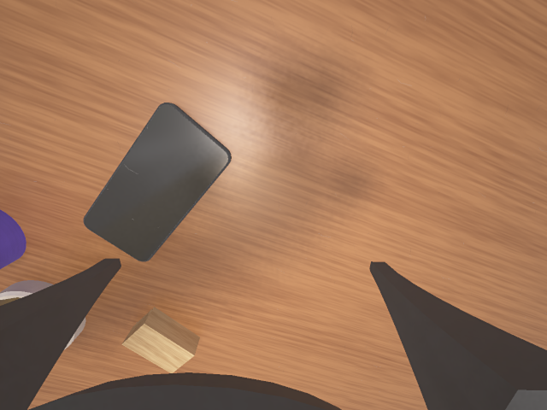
Input: need distance the block at pixel (162, 341) to the phone at pixel (157, 183)
Output: Approx. 17.5 cm.
Input: Depth reading at the block at pixel (162, 341)?
Output: Approx. 25.9 cm.
Input: Let me know the depth of the spot at (324, 173).
Output: Approx. 22.1 cm.
Input: Please report the distance between the lens and the spot at (2, 193).
Output: Approx. 22.2 cm.
Input: Quick sanity check: the phone at pixel (157, 183) more than 30 cm out from the camera? True or false?
Output: False.
Input: what depth is the spot at (226, 203) at
Output: Approx. 23.0 cm.
Input: How far into the scene is the spot at (331, 122), counting from the camera?
Output: Approx. 20.5 cm.
Input: The spot at (91, 216) farther than the spot at (62, 20) by?
Output: Approx. 4.6 cm.
